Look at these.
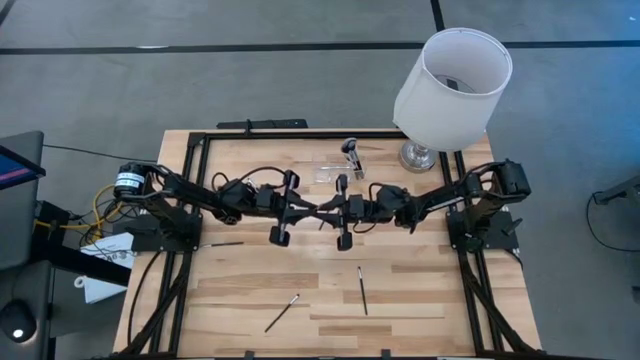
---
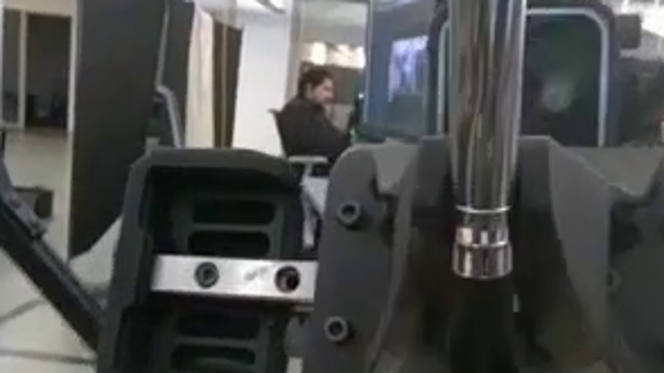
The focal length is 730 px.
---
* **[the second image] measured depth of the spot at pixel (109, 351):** 17.2 cm
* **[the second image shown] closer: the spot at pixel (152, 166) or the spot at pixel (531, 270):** The spot at pixel (531, 270)
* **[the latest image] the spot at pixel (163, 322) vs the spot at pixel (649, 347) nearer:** The spot at pixel (649, 347)
